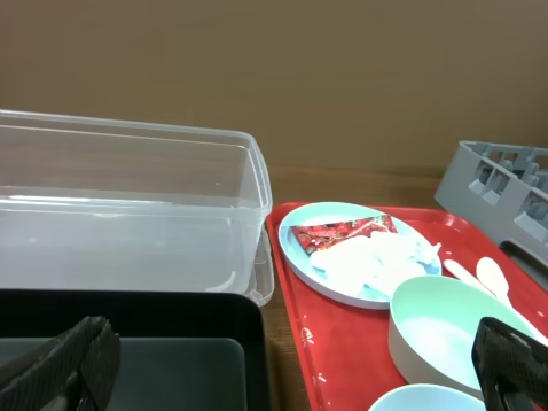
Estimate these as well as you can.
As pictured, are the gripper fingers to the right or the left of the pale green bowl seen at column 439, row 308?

Left.

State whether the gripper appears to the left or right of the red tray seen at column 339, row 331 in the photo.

Left.

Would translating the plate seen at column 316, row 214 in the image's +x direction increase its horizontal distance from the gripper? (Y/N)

Y.

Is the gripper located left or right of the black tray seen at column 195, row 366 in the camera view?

Right.

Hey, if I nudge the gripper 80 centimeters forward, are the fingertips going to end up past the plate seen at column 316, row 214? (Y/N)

Y.

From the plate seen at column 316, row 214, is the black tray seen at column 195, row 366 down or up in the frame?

Down.

